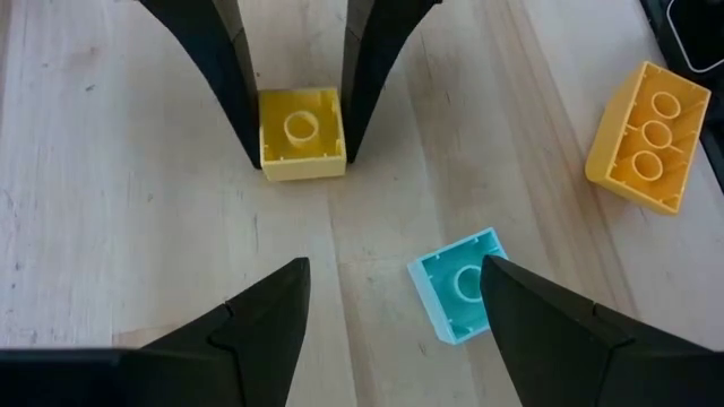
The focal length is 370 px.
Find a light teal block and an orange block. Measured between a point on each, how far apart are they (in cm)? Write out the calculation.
Light teal block: pixel (459, 286), depth ≈ 13.1 cm
Orange block: pixel (646, 138), depth ≈ 15.1 cm
Offset across the image ≈ 10.1 cm
Depth offset = 15.1 - 13.1 = 2.0 cm
Straight-line distance = sqrt(offset across the image^2 + depth offset^2) = sqrt(10.1^2 + 2.0^2) = 10.3 cm
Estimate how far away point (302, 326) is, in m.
0.10
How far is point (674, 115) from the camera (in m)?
0.15
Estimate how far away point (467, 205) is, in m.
0.16
